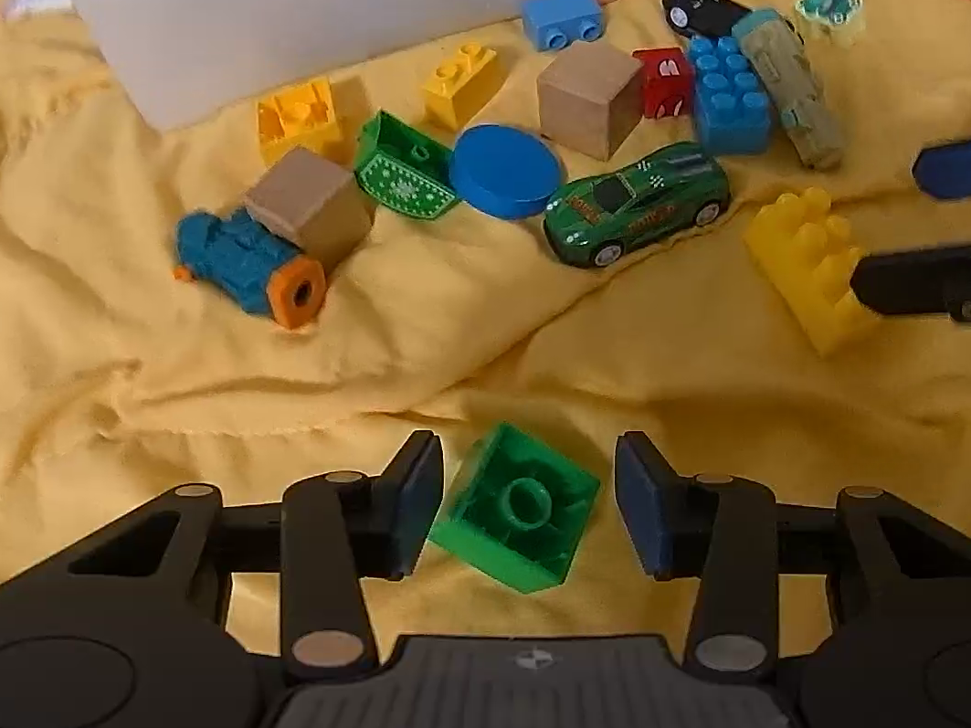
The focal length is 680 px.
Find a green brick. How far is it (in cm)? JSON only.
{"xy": [515, 516], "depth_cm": 14.3}
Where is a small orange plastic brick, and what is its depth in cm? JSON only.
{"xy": [297, 116], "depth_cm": 25.3}
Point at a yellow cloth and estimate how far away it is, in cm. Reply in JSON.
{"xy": [27, 376], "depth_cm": 20.5}
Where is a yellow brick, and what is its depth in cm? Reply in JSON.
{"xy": [799, 244], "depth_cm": 19.7}
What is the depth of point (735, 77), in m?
0.245
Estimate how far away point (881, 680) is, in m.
0.052
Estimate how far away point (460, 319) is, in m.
0.213
